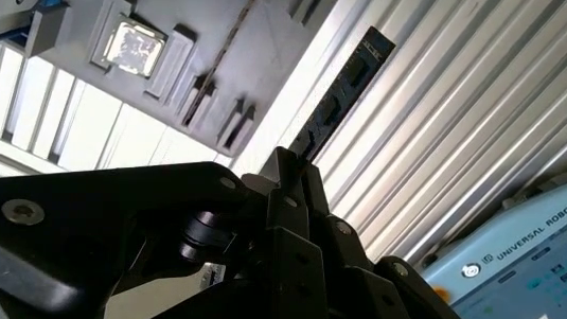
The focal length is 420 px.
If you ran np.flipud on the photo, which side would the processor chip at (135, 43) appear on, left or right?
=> Left.
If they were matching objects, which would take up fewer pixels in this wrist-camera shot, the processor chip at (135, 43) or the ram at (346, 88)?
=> The processor chip.
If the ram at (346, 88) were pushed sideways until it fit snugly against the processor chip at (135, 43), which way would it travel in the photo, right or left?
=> Left.
